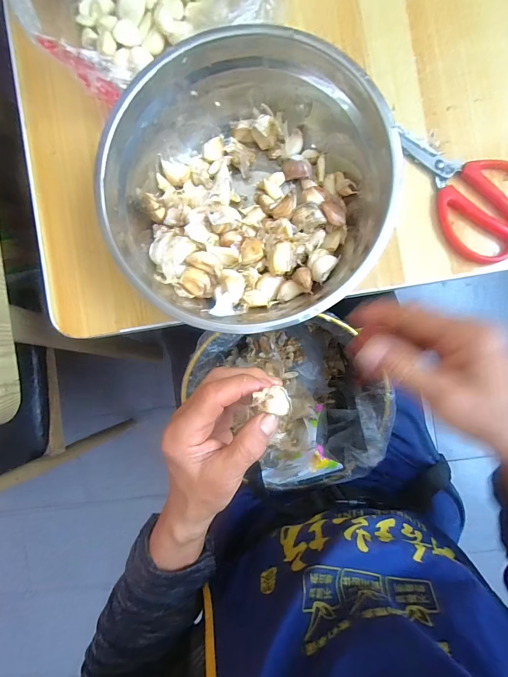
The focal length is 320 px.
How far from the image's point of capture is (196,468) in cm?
23.8

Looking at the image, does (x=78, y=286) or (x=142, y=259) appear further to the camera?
(x=78, y=286)

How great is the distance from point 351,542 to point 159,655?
0.205 metres

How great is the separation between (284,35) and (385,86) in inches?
5.07

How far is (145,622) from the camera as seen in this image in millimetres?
282

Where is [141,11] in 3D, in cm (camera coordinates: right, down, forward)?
(-11.6, -33.7, 35.3)

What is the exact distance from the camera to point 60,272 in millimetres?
366

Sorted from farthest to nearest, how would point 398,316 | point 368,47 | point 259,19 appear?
point 368,47 > point 259,19 > point 398,316

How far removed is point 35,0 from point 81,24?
62 millimetres

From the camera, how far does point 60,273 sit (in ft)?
1.200

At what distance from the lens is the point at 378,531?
11.77 inches

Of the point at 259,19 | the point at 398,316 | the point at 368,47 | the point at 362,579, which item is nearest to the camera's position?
the point at 398,316

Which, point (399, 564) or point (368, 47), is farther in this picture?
point (368, 47)

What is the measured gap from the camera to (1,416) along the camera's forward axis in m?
0.369

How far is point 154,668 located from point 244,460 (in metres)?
0.225

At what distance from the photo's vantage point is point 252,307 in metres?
0.317

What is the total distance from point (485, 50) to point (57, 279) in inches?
19.99

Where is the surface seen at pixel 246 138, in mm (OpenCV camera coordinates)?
(-8, -206, 344)

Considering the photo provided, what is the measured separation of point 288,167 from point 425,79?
0.171 m

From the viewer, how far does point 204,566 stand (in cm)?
29.6

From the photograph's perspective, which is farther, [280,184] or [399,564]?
[280,184]

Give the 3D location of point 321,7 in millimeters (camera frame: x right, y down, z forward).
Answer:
(72, -348, 357)

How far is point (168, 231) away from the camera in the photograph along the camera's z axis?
321 millimetres
